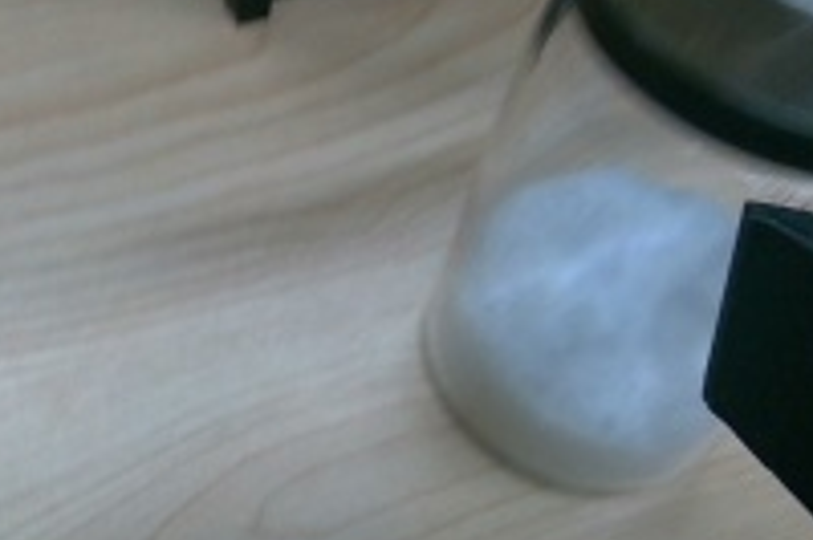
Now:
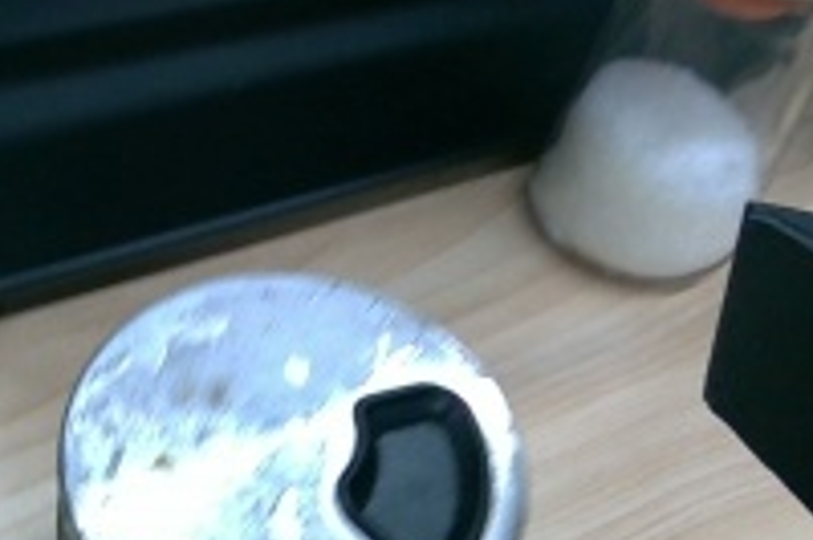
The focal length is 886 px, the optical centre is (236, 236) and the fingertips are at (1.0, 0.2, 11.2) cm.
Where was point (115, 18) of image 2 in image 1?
out of view
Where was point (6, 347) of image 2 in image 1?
[291, 20]
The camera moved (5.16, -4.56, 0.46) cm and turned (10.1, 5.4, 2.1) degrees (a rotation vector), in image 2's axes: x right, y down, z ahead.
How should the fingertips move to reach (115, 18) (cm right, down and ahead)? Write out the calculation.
Match in image 1: out of view, so can't triangulate
Estimated depth ≈ 34.5 cm
Right of the camera = (x - centre x) × depth / focal length = (115 - 236) × 34.5 / 886 = -4.7 cm
Down from the camera = (y - centre y) × depth / focal length = (18 - 236) × 34.5 / 886 = -8.5 cm
Offset = (right, down, depth) - fingertips = (-4.7, -8.5, 34.5) - (1.0, 0.2, 11.2) = (-5.7, -8.7, 23.3) cm
If I closed now, would that point be between the fingertips? no
